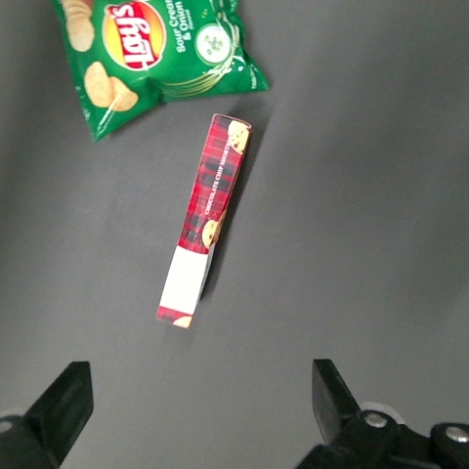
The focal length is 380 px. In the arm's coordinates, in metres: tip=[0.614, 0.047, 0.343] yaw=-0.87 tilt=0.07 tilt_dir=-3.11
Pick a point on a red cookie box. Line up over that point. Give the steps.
Red cookie box: at (205, 220)
Spot straight below the gripper: (227, 223)
Offset right in the image ≈ -0.019 m
Offset up in the image ≈ 0.019 m
Image right, in the arm's axes = (cos(yaw), sin(yaw)) = (cos(-0.87), sin(-0.87)) = (0.645, -0.764)
Image up, in the arm's axes = (-sin(yaw), cos(yaw)) = (0.764, 0.645)
Move = offset right * image right + offset up * image up = -0.019 * (0.645, -0.764) + 0.019 * (0.764, 0.645) = (0.002, 0.027) m
Target = tip + move = (0.614, 0.047) + (0.002, 0.027) = (0.616, 0.074) m
Distance to move = sqrt(0.002^2 + 0.027^2) = 0.027 m
Lined up before the move (within 0.02 m)? 0.027 >= 0.02, so no
